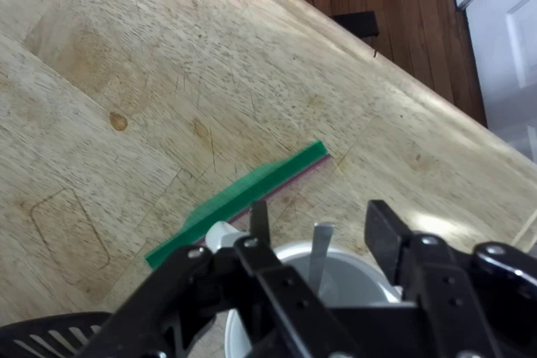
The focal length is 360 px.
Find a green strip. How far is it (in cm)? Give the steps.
Pixel: (260, 182)
Opposite edges: (145, 257), (321, 142)
Apparent size = √((321 − 145)² + (257 − 142)²) = 210 px
True size ≈ 16.5 cm
Distance from the camera = focal length × true size ÷ apparent size = 360 × 16.5 ÷ 210 = 28.3 cm
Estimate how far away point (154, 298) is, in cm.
9.7
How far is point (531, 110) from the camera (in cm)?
100.8
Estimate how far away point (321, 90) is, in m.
0.29
